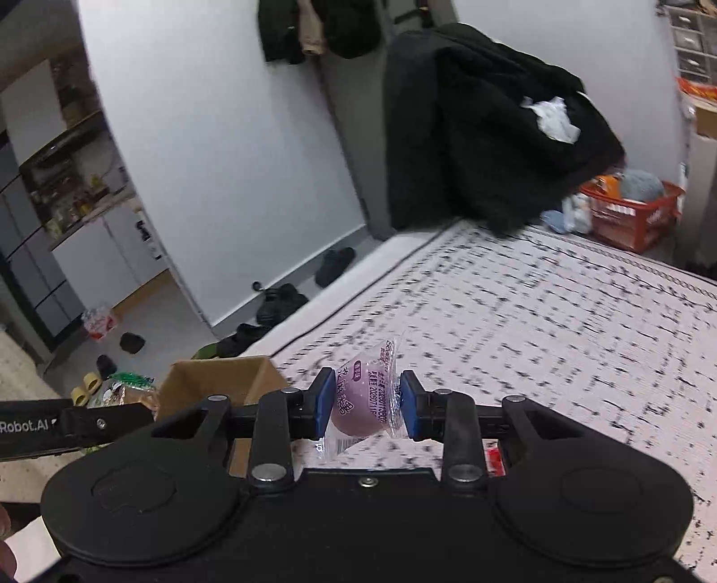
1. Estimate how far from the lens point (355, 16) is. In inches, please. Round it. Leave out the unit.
33
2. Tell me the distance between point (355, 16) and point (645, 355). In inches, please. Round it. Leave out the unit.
48
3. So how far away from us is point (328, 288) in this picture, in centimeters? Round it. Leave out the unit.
54
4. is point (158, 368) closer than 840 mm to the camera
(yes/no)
No.
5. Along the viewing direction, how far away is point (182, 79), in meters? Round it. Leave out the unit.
0.93
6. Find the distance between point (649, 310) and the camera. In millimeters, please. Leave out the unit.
283
